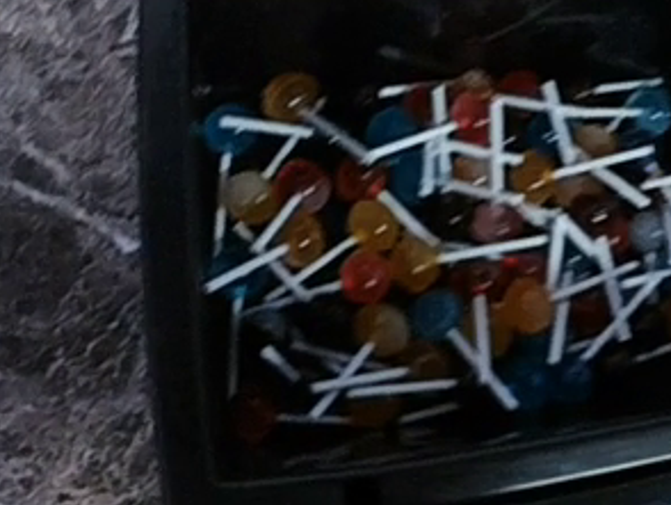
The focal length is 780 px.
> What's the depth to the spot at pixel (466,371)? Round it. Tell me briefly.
Somewhere near 20 cm.
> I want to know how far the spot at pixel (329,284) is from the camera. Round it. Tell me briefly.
Looks like 21 cm.
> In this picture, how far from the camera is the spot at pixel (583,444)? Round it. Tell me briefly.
That's 14 cm.
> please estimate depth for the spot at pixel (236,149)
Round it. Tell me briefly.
The camera is 21 cm from the spot at pixel (236,149).
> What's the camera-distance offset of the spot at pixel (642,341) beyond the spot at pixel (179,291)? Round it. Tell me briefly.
About 8 cm.
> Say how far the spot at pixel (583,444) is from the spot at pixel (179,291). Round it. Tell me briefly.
Estimated: 8 cm.
